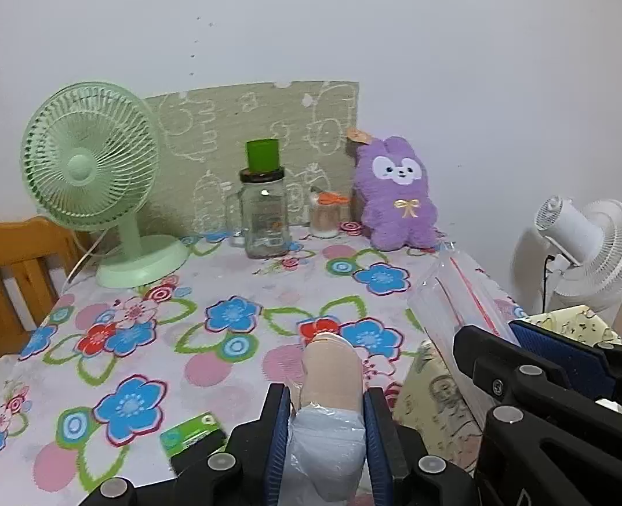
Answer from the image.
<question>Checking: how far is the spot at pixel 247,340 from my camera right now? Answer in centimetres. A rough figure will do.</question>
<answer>39 cm</answer>
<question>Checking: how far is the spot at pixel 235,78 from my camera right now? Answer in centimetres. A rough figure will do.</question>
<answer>58 cm</answer>
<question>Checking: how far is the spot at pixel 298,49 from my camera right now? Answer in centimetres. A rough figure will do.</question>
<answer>57 cm</answer>
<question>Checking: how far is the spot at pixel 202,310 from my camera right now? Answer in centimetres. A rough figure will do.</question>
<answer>45 cm</answer>
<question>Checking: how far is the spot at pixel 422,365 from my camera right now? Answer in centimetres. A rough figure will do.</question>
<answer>22 cm</answer>
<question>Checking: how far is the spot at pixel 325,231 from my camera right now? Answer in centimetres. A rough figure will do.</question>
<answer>65 cm</answer>
